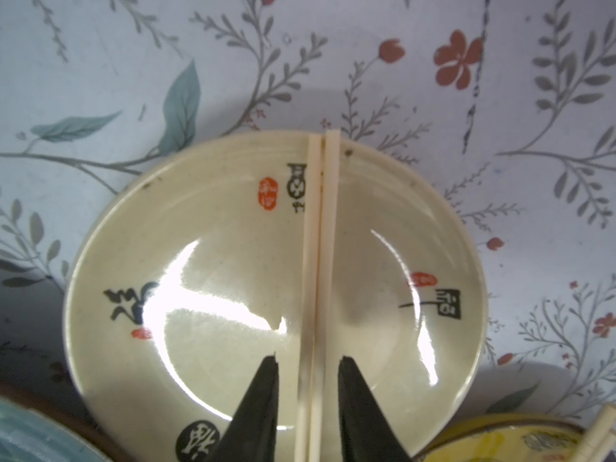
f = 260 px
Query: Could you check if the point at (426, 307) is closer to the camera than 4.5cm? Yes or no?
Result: no
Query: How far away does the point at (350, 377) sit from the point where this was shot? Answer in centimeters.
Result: Roughly 8.3cm.
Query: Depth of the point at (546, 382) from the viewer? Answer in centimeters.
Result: Close to 13.8cm.
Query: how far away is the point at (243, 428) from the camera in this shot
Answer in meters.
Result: Somewhere near 0.065m.
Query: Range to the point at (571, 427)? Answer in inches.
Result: 5.0in from the camera.
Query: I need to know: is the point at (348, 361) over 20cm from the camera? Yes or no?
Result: no
